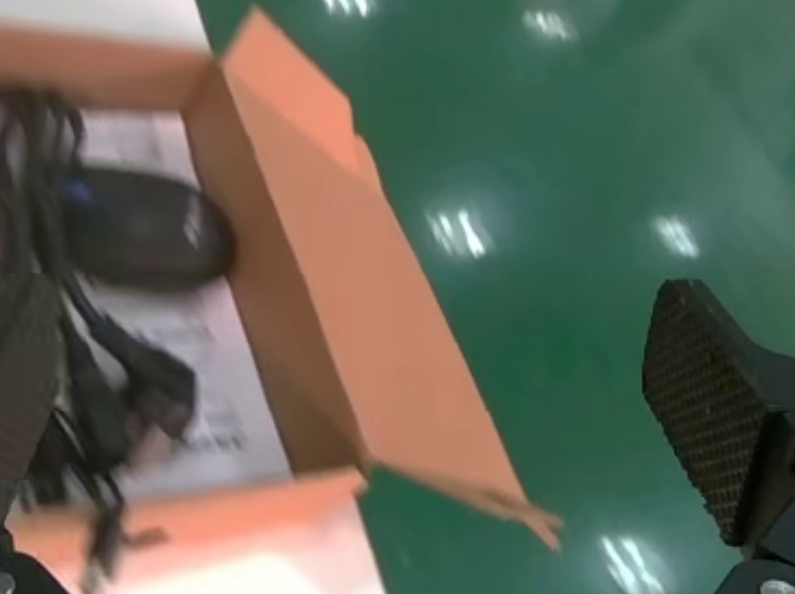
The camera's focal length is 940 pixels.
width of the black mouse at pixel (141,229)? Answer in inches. roughly 3.1 in
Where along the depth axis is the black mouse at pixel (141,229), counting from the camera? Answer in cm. Estimated at 42.4 cm.
